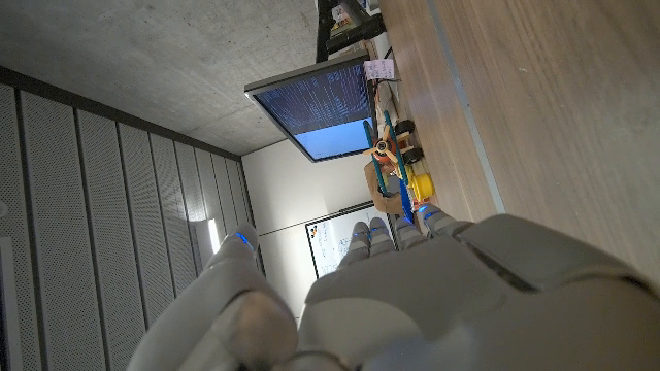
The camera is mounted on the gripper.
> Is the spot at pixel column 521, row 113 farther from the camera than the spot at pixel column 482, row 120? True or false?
False
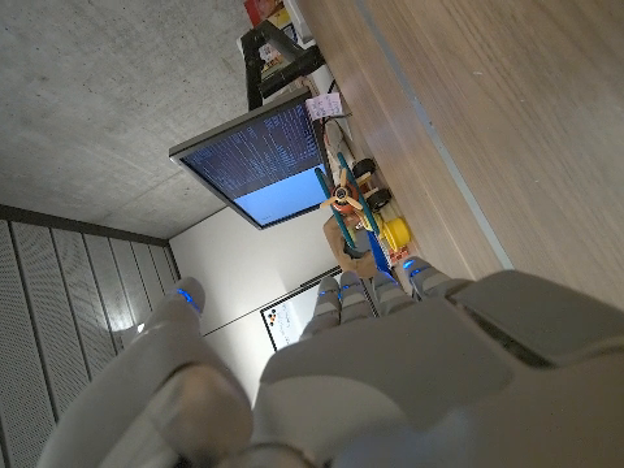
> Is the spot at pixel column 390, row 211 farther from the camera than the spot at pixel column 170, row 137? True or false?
False
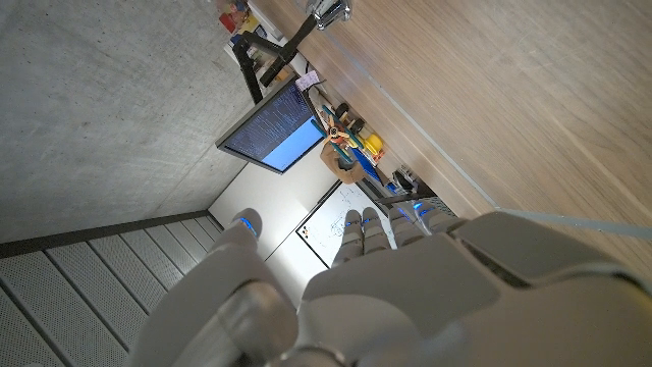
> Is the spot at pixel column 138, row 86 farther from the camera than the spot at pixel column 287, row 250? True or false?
False
